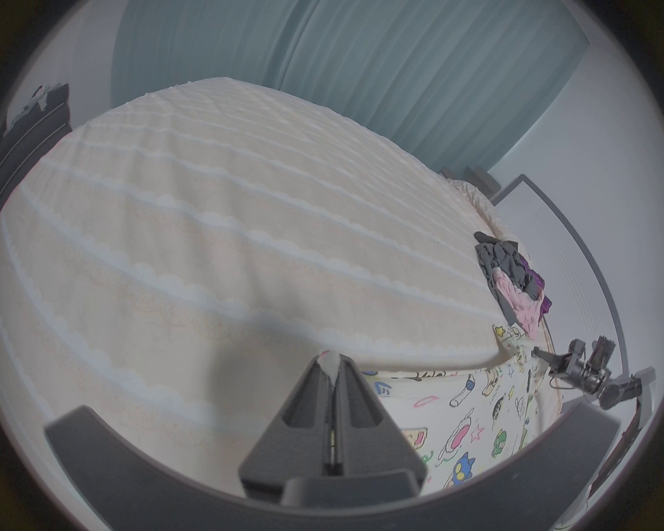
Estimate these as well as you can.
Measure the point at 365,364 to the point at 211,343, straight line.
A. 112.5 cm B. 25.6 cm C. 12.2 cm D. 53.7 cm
C. 12.2 cm
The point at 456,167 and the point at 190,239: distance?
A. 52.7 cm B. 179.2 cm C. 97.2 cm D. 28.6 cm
B. 179.2 cm
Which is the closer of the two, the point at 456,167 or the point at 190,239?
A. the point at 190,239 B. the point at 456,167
A. the point at 190,239
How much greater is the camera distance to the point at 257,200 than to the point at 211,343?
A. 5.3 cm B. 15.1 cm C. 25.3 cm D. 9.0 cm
D. 9.0 cm
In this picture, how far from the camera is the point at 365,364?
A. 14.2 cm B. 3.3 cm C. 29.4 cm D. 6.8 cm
A. 14.2 cm
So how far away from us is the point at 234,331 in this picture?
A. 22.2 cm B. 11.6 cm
B. 11.6 cm
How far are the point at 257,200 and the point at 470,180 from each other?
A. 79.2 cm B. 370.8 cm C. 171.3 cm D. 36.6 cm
C. 171.3 cm
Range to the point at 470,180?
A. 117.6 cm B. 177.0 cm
A. 117.6 cm
